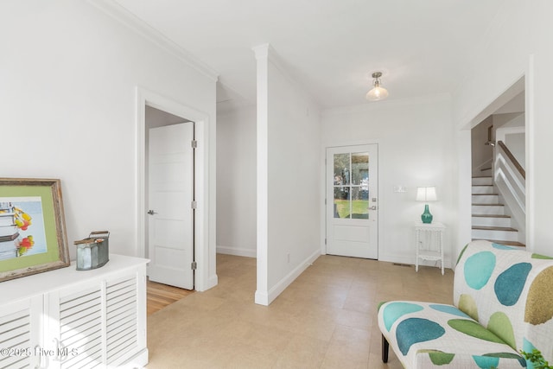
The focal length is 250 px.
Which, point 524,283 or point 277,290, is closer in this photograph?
point 524,283

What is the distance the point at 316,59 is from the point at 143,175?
2292 mm

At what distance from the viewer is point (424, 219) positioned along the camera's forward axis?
3.76 metres

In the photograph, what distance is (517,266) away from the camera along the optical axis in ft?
4.31

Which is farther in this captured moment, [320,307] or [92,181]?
[320,307]

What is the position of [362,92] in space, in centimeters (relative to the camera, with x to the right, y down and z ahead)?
(134, -144, 382)

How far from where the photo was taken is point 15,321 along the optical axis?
114 centimetres

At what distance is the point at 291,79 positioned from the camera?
11.0 feet

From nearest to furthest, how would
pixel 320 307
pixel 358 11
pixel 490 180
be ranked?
pixel 358 11, pixel 320 307, pixel 490 180

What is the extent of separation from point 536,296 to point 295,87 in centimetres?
316

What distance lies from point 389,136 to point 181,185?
345 cm

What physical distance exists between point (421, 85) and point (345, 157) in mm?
1586

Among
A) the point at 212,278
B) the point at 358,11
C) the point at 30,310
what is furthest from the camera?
the point at 212,278

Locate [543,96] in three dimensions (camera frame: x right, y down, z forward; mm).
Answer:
(1609, -530, 1475)

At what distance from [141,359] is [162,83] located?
2385 mm

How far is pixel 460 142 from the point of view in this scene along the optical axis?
11.3 ft

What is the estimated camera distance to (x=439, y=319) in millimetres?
1463

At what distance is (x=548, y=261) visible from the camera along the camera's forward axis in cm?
117

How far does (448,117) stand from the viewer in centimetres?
390

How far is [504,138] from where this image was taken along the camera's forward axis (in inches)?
183

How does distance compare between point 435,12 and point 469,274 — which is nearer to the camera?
point 469,274

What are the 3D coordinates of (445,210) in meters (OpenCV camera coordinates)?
(2.66, 0.41, 3.86)

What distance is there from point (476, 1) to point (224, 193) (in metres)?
4.26
